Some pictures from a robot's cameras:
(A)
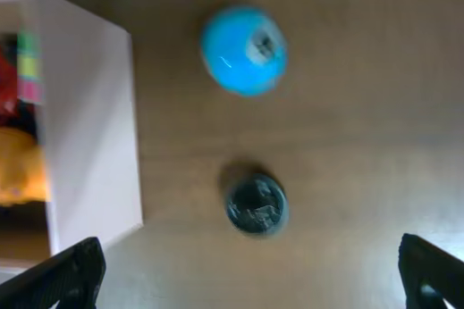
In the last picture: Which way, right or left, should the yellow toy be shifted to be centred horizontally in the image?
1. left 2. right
2
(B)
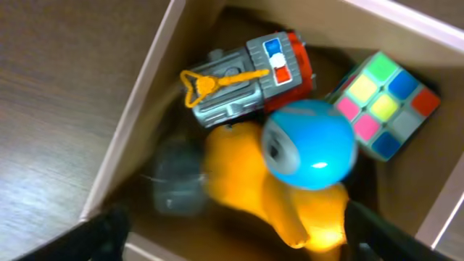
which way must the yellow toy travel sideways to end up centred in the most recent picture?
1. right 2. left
2
